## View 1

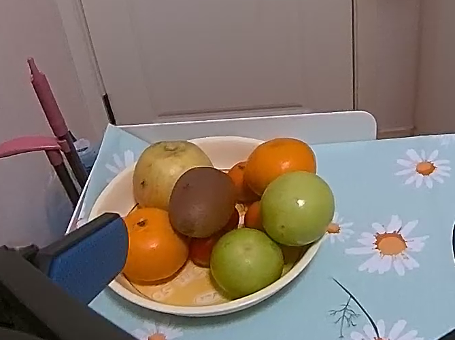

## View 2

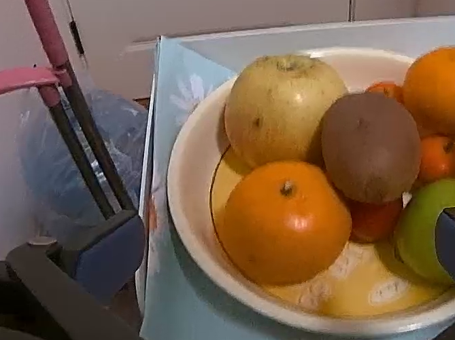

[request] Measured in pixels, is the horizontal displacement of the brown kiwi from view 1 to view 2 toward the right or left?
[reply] right
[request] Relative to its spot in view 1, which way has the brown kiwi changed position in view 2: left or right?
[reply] right
